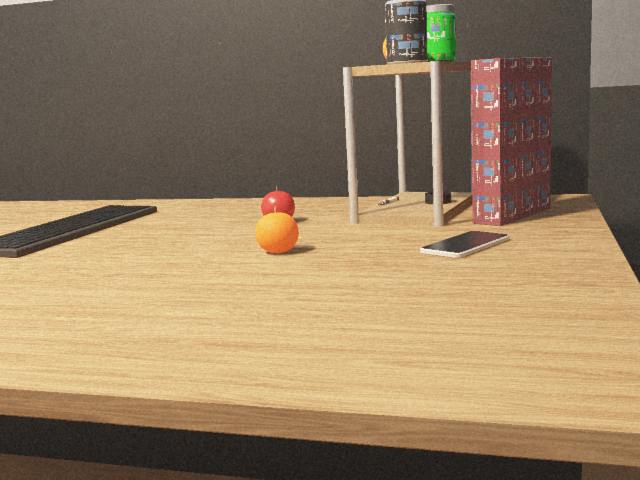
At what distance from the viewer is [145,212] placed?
61.69 inches

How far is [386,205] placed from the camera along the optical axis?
1432 mm

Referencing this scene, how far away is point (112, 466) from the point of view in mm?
2276

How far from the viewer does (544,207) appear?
1.368 m

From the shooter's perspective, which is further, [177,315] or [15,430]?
[15,430]

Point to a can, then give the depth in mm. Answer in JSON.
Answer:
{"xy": [406, 31], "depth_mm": 1267}

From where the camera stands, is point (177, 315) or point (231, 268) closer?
point (177, 315)

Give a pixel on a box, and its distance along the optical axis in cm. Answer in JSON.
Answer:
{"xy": [510, 138], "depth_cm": 124.5}

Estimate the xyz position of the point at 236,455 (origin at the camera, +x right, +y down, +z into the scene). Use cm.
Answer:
(-24.9, 64.3, 215.6)

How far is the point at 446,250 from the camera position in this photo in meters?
1.062

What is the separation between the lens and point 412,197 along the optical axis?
1512 millimetres

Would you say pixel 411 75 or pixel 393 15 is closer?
pixel 393 15

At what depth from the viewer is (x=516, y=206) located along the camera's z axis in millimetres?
1286

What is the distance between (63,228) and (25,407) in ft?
2.499

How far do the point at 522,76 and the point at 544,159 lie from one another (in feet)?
0.580

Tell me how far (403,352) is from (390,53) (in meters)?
0.744

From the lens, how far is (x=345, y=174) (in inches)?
74.05

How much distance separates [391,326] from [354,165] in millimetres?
598

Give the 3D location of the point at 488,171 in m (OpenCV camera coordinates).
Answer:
(0.290, -0.118, 1.246)
